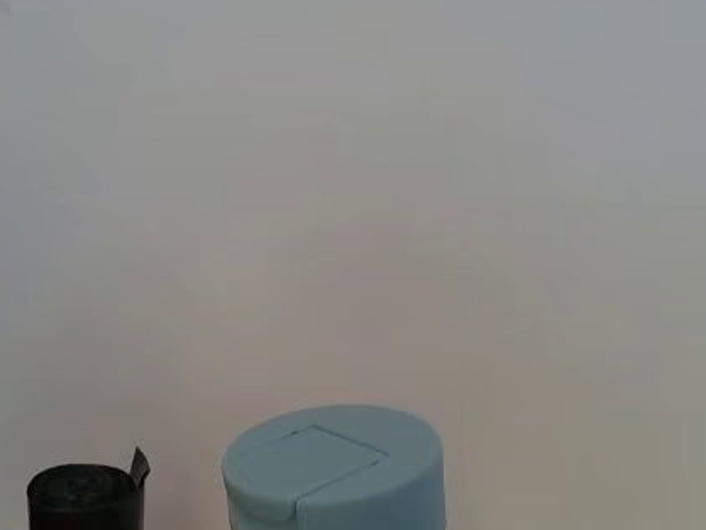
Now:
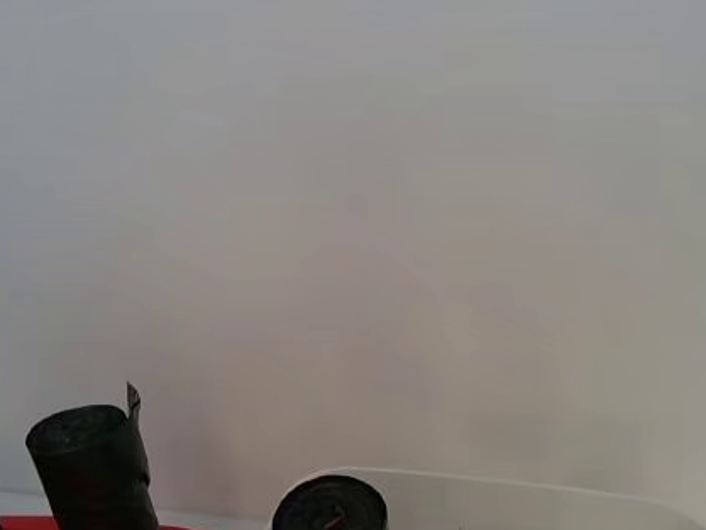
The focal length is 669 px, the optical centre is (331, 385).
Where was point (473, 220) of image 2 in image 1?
[514, 368]
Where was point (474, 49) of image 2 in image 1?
[556, 217]
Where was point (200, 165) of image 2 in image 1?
[263, 251]
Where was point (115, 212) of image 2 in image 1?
[163, 274]
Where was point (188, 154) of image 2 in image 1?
[254, 239]
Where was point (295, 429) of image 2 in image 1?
hidden
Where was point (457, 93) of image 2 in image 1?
[530, 251]
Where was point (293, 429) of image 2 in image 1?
hidden
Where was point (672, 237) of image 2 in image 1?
[698, 428]
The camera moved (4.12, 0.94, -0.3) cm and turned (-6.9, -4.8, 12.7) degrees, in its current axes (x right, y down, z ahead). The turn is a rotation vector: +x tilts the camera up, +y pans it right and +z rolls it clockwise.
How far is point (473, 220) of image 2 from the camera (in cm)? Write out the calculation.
Match in image 1: (514, 368)
Lens distortion: small
Corrected for the turn = (514, 368) rotated by (6.9, 4.8, -12.7) degrees = (561, 238)
Shift in x = 561 - 473 = 88 px
Pixels from centre = 561 - 331 = 230 px
Depth = (focal length × move right - pixels from centre × move ahead) / shift = (669 × 4.12 - 230 × (-0.3)) / 88 = (2756.28 - (-69)) / 88 = 2825.28 / 88 = 32.1 cm
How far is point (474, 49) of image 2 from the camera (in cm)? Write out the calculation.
Match in image 1: (556, 217)
Lens distortion: small
Corrected for the turn = (556, 217) rotated by (6.9, 4.8, -12.7) degrees = (576, 66)
Shift in x = 576 - 474 = 102 px
Pixels from centre = 576 - 331 = 245 px
Depth = (focal length × move right - pixels from centre × move ahead) / shift = (669 × 4.12 - 245 × (-0.3)) / 102 = (2756.28 - (-73.5)) / 102 = 2829.78 / 102 = 27.7 cm
